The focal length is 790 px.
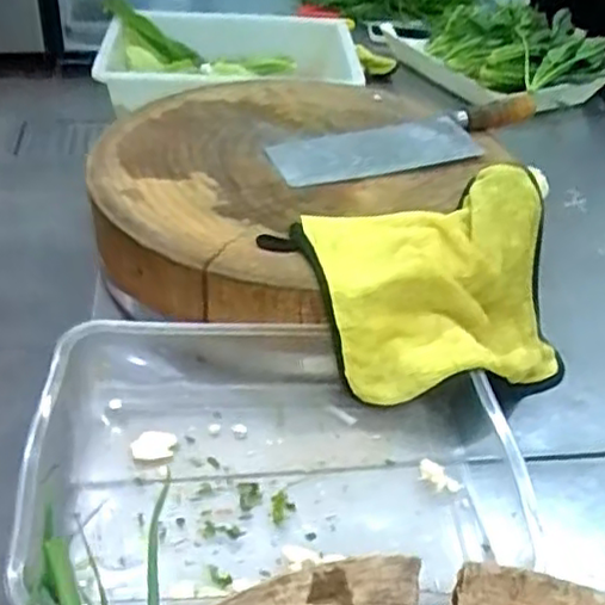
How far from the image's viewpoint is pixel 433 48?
1247 mm

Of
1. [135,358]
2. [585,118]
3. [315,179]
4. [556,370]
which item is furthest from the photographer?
[585,118]

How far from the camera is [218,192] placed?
0.788 meters

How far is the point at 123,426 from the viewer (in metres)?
0.634

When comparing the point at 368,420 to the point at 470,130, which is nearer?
the point at 368,420

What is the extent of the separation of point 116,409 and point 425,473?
0.828 feet

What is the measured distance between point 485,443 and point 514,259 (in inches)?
7.00

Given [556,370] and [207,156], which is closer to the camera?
[556,370]

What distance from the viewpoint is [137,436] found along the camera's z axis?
2.066ft

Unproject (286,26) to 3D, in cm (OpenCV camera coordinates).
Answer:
(-2.2, -40.1, 116.2)

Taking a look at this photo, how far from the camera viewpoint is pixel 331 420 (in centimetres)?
66.7

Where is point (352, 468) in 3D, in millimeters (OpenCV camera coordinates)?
(40, 133, 630)

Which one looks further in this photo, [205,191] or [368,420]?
[205,191]

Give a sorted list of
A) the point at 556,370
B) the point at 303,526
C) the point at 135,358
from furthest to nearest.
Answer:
the point at 556,370 → the point at 135,358 → the point at 303,526

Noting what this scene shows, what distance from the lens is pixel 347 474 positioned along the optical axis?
621mm

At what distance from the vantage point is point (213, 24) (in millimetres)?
1069

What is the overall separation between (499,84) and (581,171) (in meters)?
0.251

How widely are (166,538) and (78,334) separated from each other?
0.179 m

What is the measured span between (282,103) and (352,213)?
0.222 metres

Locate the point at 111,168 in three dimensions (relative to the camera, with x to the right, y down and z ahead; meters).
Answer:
(-0.187, -0.131, 0.782)

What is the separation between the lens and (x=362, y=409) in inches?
26.51

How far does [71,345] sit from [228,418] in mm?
141

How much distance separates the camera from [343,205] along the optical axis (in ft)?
2.514
